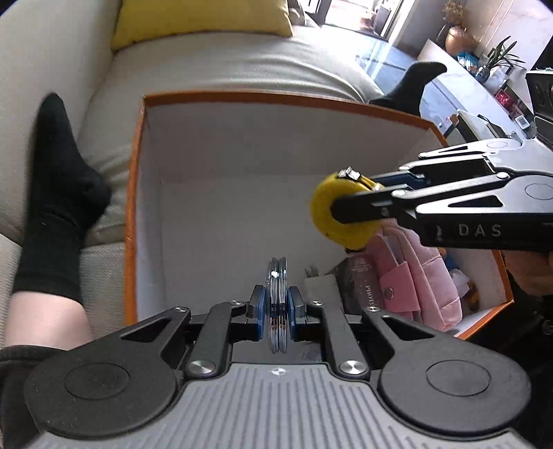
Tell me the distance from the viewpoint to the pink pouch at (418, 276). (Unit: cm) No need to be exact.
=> 16
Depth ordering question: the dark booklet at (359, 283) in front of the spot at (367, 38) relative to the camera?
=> yep
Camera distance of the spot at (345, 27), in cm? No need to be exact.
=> 189
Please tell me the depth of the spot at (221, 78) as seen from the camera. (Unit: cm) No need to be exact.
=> 37
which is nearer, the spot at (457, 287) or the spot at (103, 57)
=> spot at (457, 287)
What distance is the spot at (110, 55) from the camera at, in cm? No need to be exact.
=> 36
